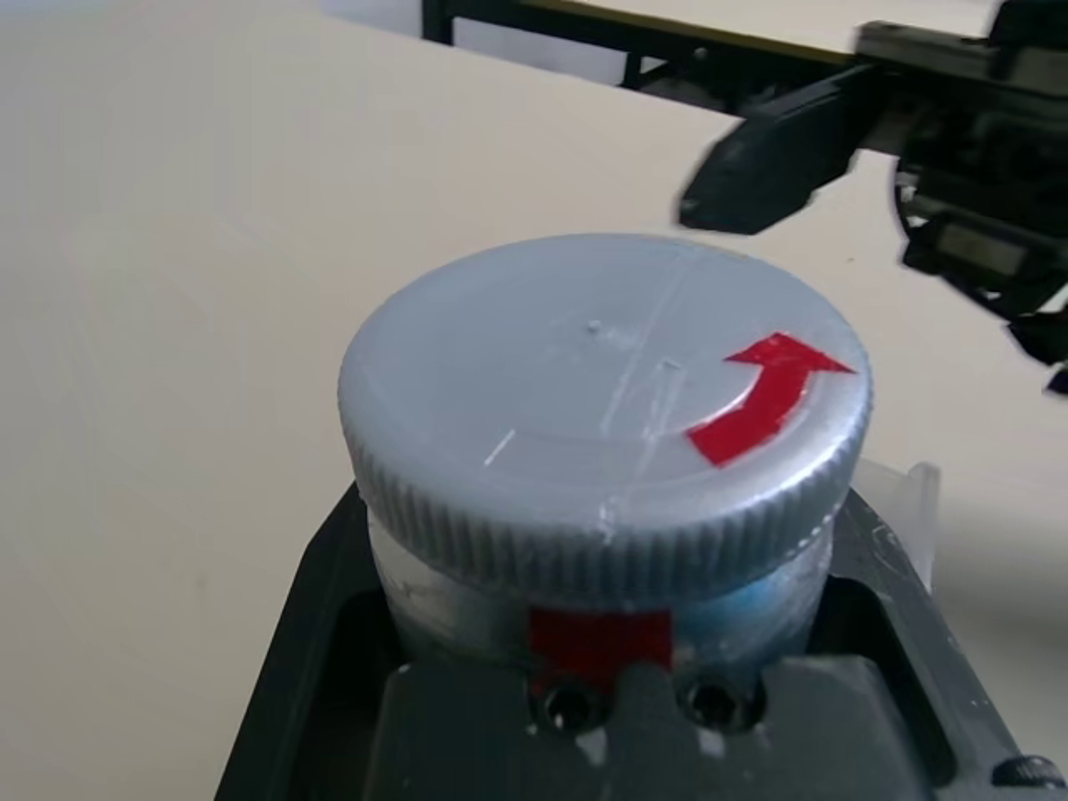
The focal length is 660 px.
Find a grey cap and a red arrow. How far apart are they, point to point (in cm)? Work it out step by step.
Grey cap: pixel (594, 418), depth ≈ 6.3 cm
Red arrow: pixel (788, 359), depth ≈ 7.1 cm
Gap in the image plane ≈ 2.2 cm
Depth gap = 7.1 - 6.3 = 0.8 cm
Distance = √(gap in the image plane² + depth gap²) = √(2.2² + 0.8²) = 2.3 cm
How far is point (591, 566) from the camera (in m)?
0.06
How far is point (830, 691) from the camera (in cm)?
6.0
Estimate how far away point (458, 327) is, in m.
0.08
